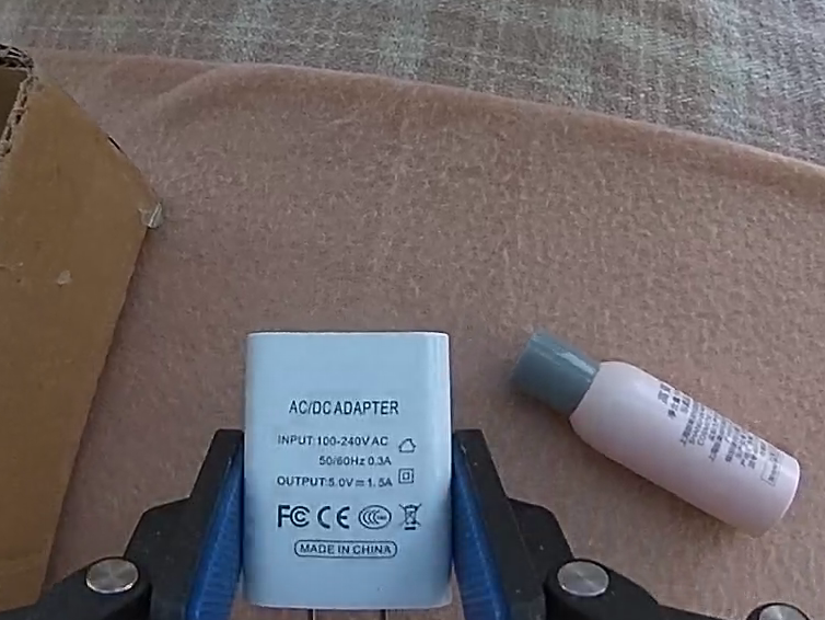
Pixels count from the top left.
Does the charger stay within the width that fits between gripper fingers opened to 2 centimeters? No
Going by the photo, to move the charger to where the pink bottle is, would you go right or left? Right
